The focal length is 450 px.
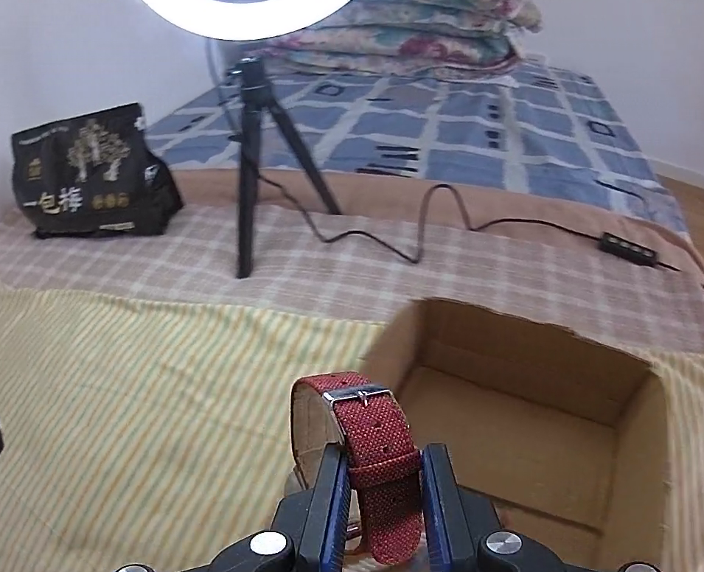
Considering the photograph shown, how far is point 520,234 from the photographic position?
1.482ft

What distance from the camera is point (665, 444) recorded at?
0.188 m

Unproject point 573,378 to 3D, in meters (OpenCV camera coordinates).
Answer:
(0.140, 0.056, 0.260)

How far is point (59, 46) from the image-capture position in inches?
23.21

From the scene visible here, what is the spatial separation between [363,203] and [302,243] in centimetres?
9.5

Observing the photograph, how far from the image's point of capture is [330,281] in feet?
1.319

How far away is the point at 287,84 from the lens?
0.994 m

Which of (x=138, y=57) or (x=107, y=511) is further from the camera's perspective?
(x=138, y=57)

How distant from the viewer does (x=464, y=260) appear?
16.45 inches

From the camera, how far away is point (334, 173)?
1.852ft

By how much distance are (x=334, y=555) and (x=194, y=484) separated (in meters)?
0.218

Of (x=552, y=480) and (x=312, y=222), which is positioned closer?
(x=552, y=480)

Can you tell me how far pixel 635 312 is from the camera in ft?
1.170

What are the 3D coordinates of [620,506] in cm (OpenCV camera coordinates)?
(15.3, 12.3, 20.3)

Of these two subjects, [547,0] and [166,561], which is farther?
[547,0]

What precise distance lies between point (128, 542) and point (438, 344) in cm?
24.1

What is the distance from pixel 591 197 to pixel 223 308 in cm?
48.9

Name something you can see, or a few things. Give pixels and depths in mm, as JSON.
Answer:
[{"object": "red fabric-strap watch", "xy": [372, 433], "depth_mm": 112}, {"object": "open box", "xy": [637, 438], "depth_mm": 222}]
